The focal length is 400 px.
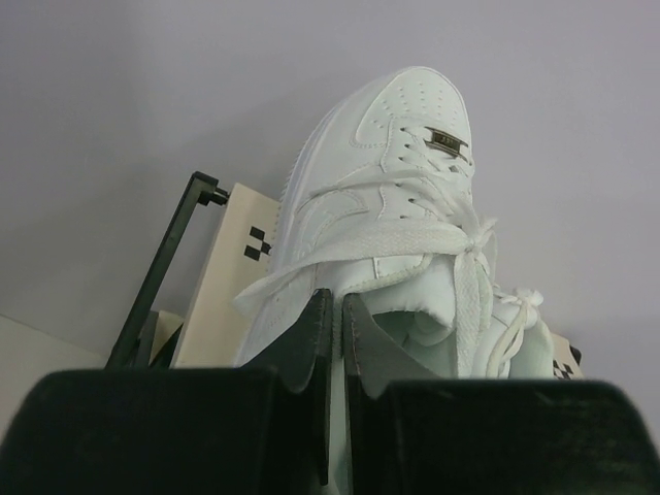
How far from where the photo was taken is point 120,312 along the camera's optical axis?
0.563 metres

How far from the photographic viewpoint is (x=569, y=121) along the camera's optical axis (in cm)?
35.9

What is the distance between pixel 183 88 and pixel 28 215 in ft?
0.885

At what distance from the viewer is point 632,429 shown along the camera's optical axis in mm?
30

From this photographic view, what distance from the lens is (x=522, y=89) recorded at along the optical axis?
1.137ft

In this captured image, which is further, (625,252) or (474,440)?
(625,252)

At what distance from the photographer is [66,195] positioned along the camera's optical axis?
0.450m

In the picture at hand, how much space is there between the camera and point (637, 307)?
1.592ft

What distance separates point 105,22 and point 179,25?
0.065 meters

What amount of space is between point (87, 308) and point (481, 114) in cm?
56.1

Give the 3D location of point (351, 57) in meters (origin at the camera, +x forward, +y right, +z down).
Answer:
(0.342, 0.014, -0.163)

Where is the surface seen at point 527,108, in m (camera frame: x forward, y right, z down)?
(0.356, 0.171, -0.124)

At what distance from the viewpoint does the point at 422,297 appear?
5.43 inches

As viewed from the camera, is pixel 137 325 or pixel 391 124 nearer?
pixel 391 124

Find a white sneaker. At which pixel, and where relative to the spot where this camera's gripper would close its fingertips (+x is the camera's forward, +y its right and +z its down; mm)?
(386, 195), offset (11, 19, -40)

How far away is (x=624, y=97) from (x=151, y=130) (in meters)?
0.435

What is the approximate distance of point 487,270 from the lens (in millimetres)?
146

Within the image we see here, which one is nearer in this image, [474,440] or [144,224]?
[474,440]

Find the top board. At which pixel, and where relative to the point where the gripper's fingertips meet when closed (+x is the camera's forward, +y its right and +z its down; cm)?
(232, 273), offset (14.0, -7.5, -0.1)
